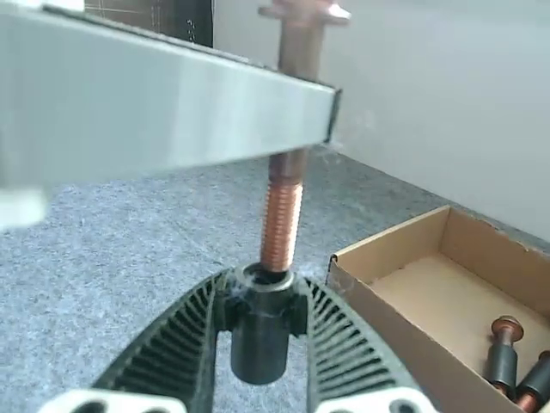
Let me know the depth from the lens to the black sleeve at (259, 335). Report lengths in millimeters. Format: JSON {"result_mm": 111}
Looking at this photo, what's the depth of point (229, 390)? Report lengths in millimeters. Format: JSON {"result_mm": 240}
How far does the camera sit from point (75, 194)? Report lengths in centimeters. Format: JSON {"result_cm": 42.3}
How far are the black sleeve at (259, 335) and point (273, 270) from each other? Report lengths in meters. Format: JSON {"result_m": 0.019}
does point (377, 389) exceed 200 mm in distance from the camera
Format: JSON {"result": false}
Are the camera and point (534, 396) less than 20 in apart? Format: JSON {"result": true}
